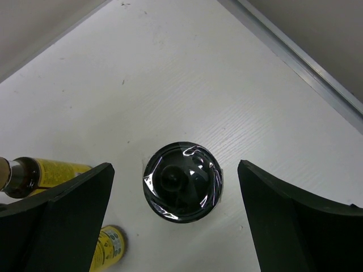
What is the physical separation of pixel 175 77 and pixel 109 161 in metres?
0.147

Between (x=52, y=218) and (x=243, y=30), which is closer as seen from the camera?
(x=52, y=218)

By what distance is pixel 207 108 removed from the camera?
0.296 meters

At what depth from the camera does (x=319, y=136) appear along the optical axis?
0.881ft

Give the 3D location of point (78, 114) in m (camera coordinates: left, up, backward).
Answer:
(0.151, 0.034, -0.322)

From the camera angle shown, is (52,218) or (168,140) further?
(168,140)

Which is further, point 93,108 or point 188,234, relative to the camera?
point 93,108

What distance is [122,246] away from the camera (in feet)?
0.831

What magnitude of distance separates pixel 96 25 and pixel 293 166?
0.358 metres

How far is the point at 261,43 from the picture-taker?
30.9 centimetres

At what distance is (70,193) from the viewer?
9.3 centimetres

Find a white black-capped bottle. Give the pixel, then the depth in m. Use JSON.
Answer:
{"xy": [183, 182], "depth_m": 0.164}

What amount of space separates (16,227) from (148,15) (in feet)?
1.174

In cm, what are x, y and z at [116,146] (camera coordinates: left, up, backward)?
(9.0, -1.2, -30.1)

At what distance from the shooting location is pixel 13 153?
32.2cm

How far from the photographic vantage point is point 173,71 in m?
0.316

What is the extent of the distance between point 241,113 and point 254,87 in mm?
41

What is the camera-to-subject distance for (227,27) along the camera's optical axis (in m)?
0.322
